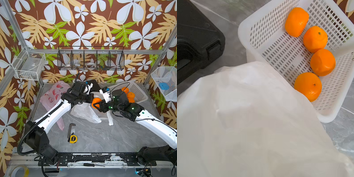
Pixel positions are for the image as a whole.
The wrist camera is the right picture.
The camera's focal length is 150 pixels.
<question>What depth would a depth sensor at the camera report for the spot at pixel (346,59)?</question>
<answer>~45.7 centimeters</answer>
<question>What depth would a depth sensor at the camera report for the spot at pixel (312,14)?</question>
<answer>~50.9 centimeters</answer>
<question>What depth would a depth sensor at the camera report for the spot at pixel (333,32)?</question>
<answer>~49.9 centimeters</answer>
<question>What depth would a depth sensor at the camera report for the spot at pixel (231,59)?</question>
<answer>~39.1 centimeters</answer>
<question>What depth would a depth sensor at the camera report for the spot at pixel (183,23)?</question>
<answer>~30.9 centimeters</answer>
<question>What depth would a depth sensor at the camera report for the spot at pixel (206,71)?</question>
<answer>~35.7 centimeters</answer>
